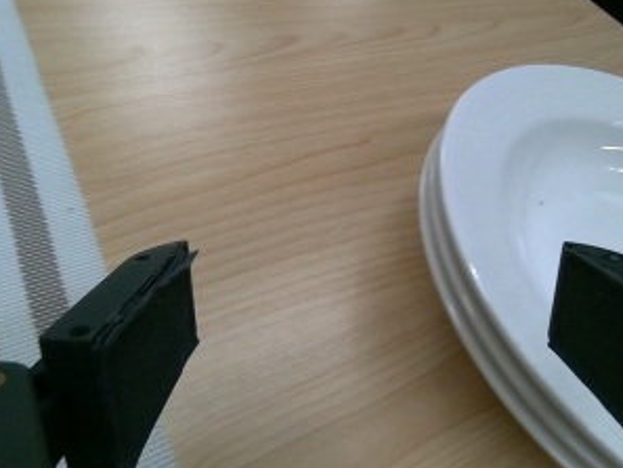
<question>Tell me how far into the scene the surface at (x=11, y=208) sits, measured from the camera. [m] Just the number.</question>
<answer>0.175</answer>
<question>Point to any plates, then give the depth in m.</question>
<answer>(x=611, y=200), 0.219 m</answer>
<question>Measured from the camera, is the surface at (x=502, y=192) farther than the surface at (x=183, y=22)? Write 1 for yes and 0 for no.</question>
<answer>0</answer>
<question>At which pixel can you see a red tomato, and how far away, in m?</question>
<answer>Not visible.</answer>
